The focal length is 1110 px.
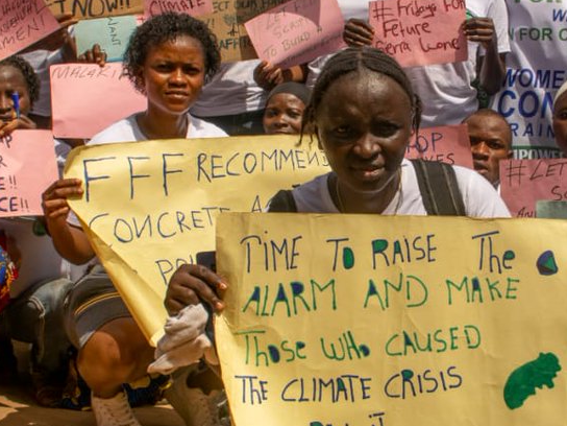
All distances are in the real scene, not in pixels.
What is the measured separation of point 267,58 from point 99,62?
0.84 meters

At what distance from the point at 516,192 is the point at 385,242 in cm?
196

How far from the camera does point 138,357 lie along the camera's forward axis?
4.32 metres

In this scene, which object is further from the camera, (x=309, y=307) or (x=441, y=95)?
(x=441, y=95)

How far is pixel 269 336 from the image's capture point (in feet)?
9.70

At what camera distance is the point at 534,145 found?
18.6 feet

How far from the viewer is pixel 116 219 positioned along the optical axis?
386 centimetres

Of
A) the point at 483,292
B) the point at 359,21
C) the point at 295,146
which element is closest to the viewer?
the point at 483,292

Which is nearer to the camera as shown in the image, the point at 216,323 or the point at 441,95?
the point at 216,323

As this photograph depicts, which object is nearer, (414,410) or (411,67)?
(414,410)

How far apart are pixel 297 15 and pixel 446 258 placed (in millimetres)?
3090

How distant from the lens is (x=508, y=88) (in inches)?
229

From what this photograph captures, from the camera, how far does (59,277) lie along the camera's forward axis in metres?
5.25

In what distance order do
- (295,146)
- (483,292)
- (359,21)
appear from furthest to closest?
(359,21)
(295,146)
(483,292)

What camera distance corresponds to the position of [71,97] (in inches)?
209

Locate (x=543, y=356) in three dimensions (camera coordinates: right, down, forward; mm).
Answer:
(668, 369, 2841)

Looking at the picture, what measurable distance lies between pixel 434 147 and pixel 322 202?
1.77 metres

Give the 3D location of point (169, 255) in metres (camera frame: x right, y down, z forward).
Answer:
(-0.39, 0.14, 3.84)

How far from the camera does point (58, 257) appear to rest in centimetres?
527

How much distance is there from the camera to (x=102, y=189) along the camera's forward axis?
3.88 metres

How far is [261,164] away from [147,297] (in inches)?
23.5

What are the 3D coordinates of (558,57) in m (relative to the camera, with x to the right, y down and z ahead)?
(1.46, -0.82, 5.81)

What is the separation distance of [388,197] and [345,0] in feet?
9.96
